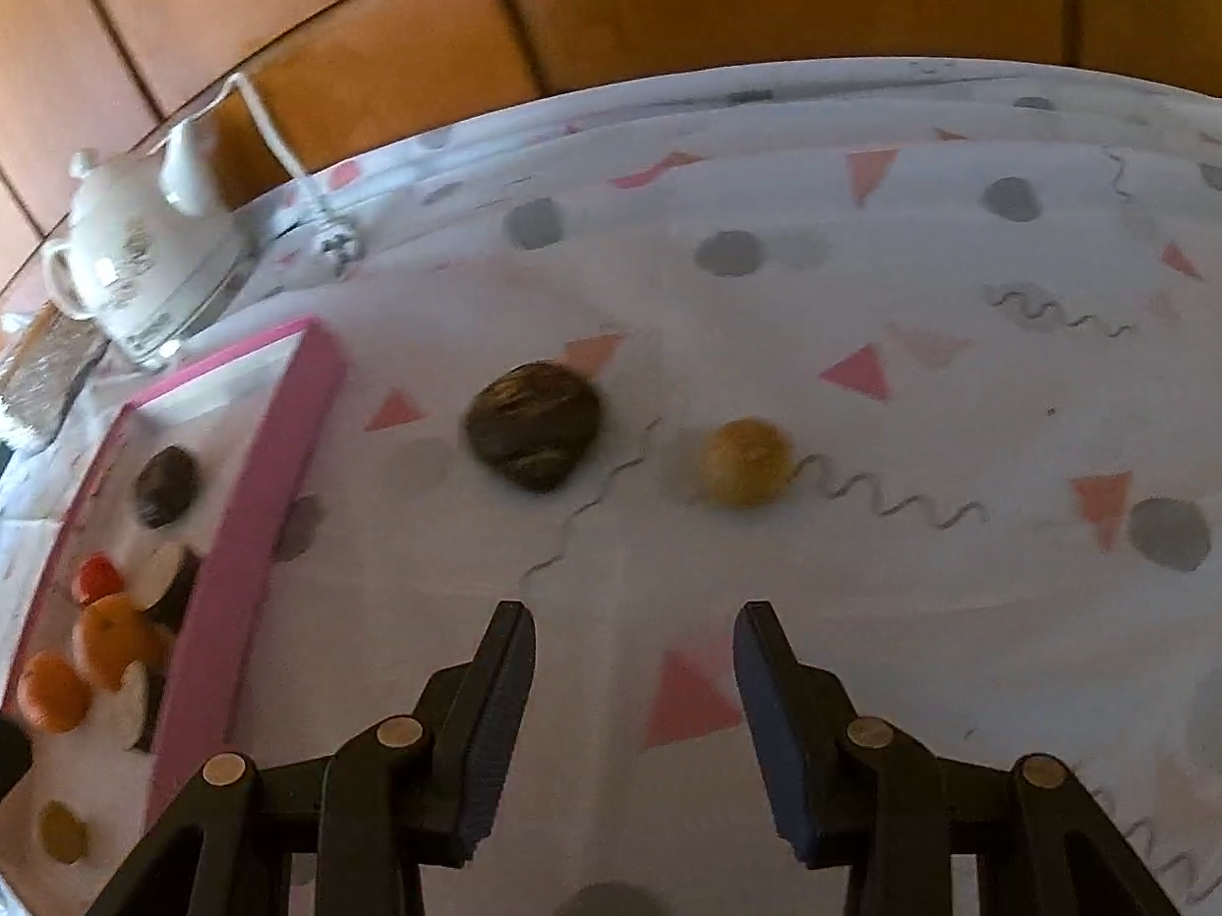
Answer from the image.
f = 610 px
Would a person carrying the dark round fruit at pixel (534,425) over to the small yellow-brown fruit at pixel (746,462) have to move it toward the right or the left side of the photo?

right

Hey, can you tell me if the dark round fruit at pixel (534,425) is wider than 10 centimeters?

No

